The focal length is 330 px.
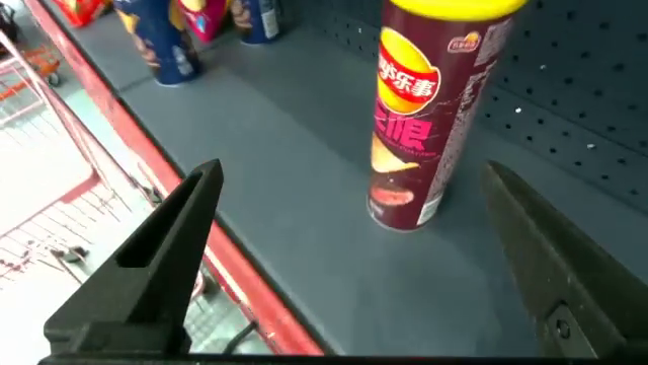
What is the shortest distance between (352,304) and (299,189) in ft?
0.419

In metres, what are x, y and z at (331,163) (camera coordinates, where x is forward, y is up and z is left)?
(0.366, 0.022, -0.009)

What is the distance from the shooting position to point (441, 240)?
0.306 metres

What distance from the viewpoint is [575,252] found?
0.266 feet

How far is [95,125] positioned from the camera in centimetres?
191.6

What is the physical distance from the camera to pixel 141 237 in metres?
0.084

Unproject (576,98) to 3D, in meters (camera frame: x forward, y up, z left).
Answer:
(0.307, 0.079, -0.233)

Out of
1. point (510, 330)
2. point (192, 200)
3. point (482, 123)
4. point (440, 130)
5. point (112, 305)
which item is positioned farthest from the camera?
point (482, 123)

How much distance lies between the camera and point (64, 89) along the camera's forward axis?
7.044ft

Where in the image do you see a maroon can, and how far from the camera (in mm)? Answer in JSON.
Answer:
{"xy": [415, 121], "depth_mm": 198}

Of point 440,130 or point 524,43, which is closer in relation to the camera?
point 440,130

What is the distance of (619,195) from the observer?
0.322 metres

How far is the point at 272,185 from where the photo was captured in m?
0.350

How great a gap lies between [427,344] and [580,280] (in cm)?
20.8

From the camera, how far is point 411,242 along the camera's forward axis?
1.003 ft

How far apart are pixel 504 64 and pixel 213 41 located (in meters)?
0.410

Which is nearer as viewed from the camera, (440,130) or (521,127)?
(440,130)

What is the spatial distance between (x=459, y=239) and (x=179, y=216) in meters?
0.273
